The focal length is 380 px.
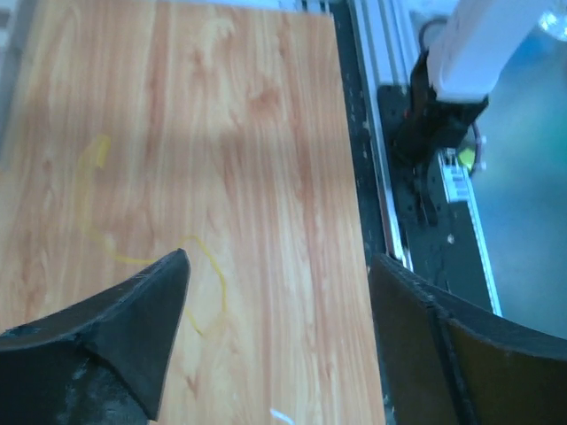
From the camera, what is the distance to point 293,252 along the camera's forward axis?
453mm

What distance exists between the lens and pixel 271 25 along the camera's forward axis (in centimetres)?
56.1

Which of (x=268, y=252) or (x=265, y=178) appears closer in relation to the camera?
(x=268, y=252)

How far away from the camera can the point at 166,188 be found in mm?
449

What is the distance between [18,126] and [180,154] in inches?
7.36

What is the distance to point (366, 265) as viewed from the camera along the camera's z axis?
0.465 metres

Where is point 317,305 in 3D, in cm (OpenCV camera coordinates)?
(3.9, 10.6, 43.7)

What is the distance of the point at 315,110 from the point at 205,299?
0.950 ft

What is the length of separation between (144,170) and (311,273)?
23.1 centimetres

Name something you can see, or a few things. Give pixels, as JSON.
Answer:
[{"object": "single thin yellow cable", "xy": [222, 292]}]

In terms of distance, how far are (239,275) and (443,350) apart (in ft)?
1.184

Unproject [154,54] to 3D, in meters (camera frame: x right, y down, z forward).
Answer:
(-0.171, -0.210, 0.506)

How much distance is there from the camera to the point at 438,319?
86 mm

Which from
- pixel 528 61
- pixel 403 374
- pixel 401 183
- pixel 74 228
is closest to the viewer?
pixel 403 374

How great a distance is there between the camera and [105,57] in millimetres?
491

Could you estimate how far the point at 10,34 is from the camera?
447mm

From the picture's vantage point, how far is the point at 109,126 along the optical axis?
1.513 ft
